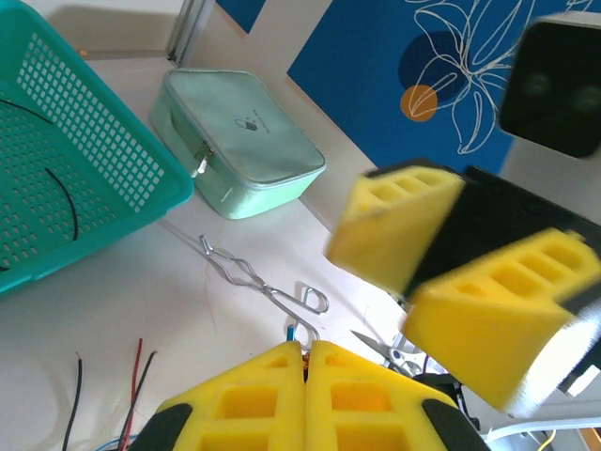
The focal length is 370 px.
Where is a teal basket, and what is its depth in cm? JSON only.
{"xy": [78, 155], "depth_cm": 48.9}
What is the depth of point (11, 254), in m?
0.383
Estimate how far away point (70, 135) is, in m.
0.488
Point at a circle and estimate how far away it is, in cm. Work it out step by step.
Pixel: (420, 99)
Endpoints: (400, 103), (437, 103)
Apparent size = 437 - 400 = 37 px
Real size ≈ 5.9 cm
Depth = focal length × real size / apparent size = 370 × 5.9 / 37 = 59.0 cm
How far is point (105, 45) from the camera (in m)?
0.676
